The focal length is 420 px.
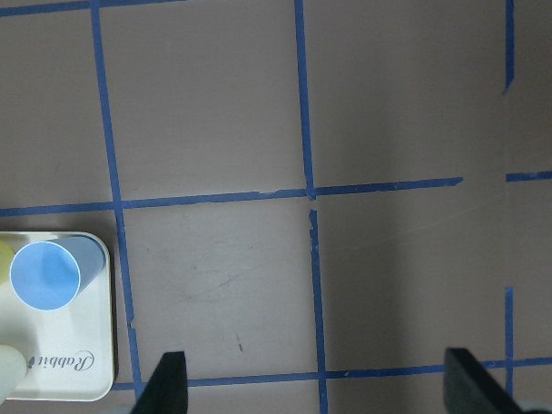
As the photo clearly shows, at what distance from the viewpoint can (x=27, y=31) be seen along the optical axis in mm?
504

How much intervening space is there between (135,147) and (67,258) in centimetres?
16.4

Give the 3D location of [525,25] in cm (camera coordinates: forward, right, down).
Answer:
(48.9, 29.2, -21.3)

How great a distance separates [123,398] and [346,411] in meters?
0.29

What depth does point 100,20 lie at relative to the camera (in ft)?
1.64

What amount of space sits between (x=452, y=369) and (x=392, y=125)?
40.9 cm

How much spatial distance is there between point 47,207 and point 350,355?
42.8cm

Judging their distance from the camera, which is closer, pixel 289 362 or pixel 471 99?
pixel 471 99

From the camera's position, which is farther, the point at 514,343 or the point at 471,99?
the point at 514,343

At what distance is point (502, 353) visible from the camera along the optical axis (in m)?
0.54

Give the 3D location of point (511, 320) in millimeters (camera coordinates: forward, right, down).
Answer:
(533, 301, 144)

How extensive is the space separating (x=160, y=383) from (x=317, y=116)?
42.6 cm

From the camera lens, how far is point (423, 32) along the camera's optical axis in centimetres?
49.3

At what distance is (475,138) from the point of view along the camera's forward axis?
1.662 feet

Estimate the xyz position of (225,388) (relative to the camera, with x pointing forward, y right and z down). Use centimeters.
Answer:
(55.4, -6.6, 23.8)

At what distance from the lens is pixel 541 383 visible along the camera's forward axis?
542mm

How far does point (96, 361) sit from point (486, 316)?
0.51 meters

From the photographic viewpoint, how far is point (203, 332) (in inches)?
21.47

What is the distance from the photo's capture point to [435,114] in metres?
0.50

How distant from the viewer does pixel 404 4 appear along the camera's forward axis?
1.606ft

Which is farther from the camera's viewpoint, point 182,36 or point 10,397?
point 10,397
